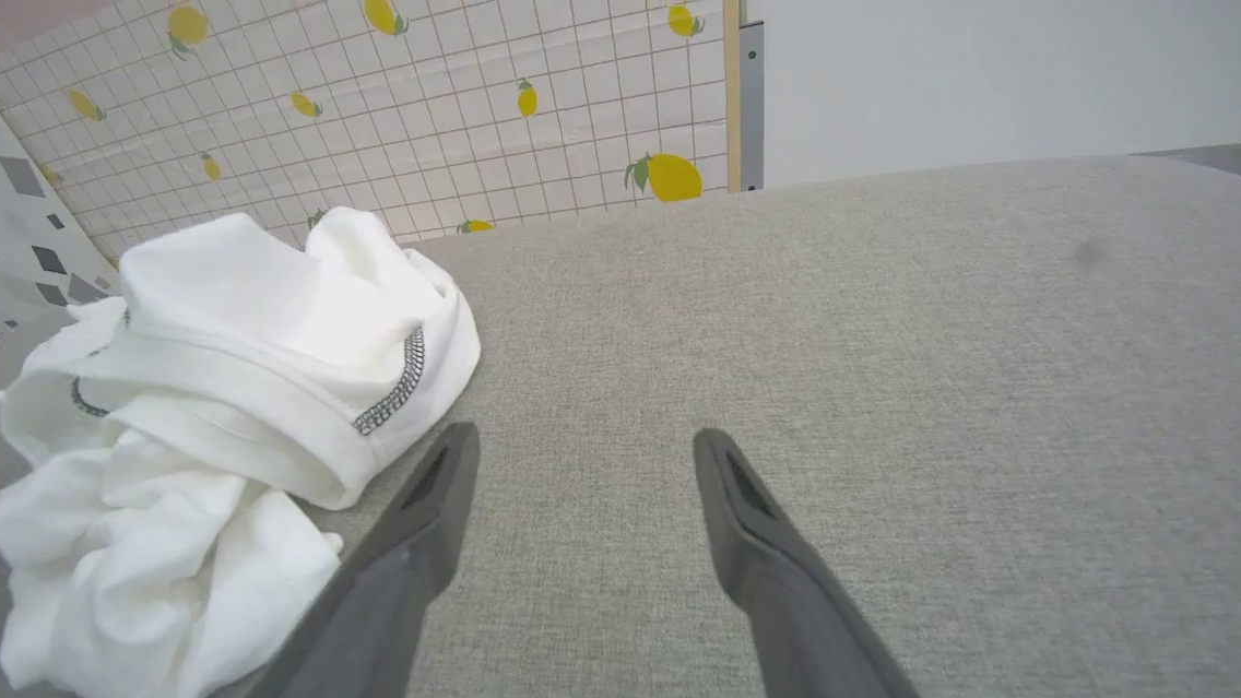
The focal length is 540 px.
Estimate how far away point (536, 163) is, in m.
0.854
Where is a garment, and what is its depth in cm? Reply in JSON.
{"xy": [227, 295], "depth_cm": 18.2}
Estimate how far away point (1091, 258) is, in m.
0.238
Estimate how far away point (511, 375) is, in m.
0.239
